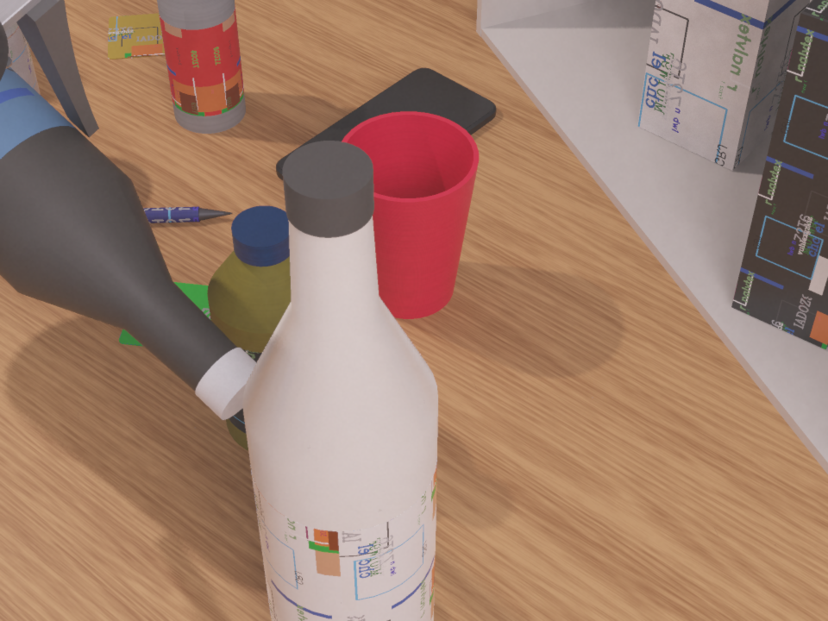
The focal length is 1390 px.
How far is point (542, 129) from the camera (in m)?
0.955
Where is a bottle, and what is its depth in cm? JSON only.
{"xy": [99, 247], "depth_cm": 63.8}
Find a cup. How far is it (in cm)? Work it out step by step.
Position in the image: (419, 224)
Opposite edges: (402, 111), (447, 303)
Apparent size = √((447 - 402)² + (303 - 111)²) = 197 px
Real size ≈ 11.7 cm
Distance = focal length × real size / apparent size = 1390 × 11.7 / 197 = 82.6 cm
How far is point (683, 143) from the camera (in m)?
0.927
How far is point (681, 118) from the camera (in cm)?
91.5
